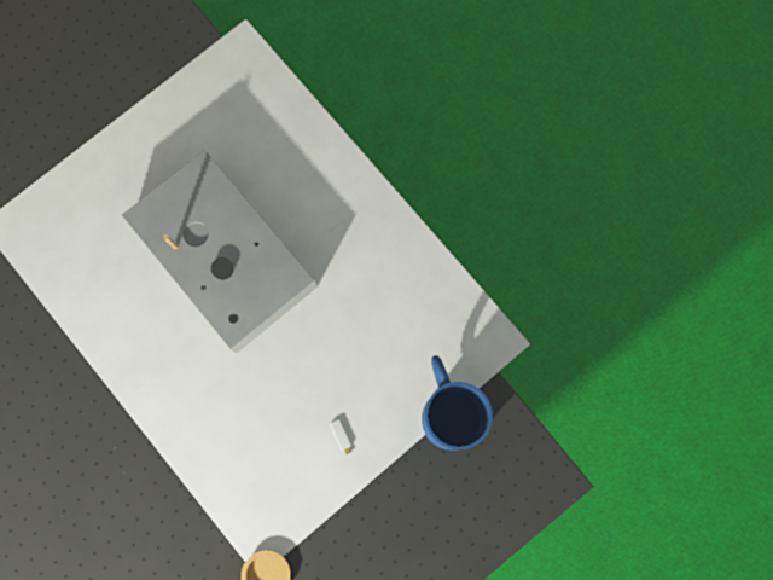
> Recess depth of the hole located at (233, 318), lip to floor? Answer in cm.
1.2 cm.
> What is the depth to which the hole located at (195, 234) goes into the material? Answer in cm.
0.7 cm.
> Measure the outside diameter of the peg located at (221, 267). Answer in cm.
2.6 cm.
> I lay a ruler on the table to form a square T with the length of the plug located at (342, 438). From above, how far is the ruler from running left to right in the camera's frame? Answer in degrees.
23 deg.
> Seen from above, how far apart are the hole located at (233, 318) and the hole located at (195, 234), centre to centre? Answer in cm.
10.9 cm.
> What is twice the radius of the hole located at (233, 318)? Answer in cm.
1.2 cm.
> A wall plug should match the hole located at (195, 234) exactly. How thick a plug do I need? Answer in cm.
3.0 cm.
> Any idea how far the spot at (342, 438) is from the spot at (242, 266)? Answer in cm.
22.9 cm.
